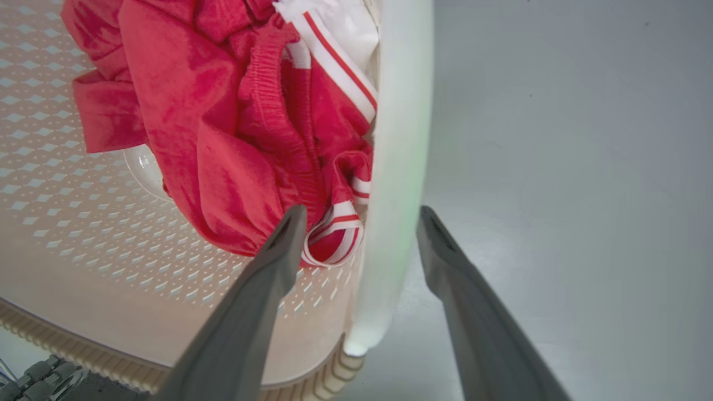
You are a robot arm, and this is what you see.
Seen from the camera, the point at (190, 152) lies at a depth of 18.6 centimetres.
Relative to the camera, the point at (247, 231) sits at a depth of 17.6 centimetres.
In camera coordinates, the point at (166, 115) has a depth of 18.0 centimetres.
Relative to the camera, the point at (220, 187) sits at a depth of 17.2 centimetres.
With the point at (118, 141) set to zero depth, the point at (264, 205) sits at -5.7 centimetres.
